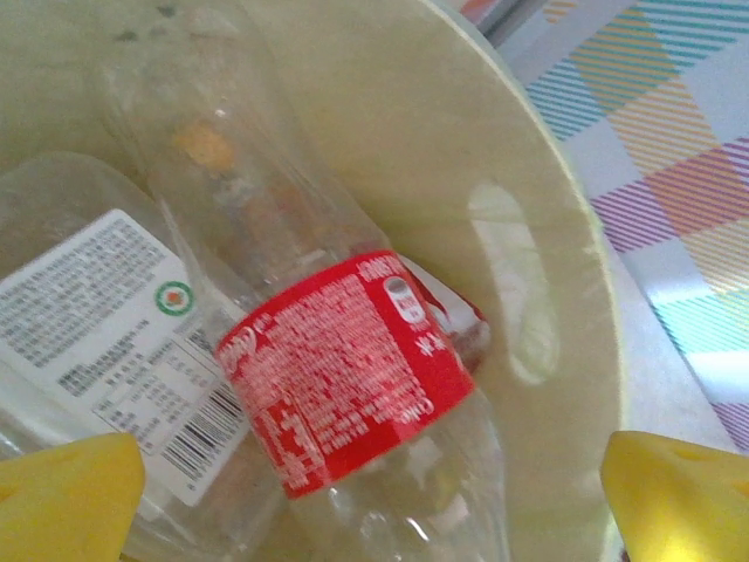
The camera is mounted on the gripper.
1. width of the red label near (339, 375) less than 9.4 centimeters?
yes
2. From the camera's view, to reach the red label near (339, 375), which way must the white label near (95, 315) travel horizontally?
right
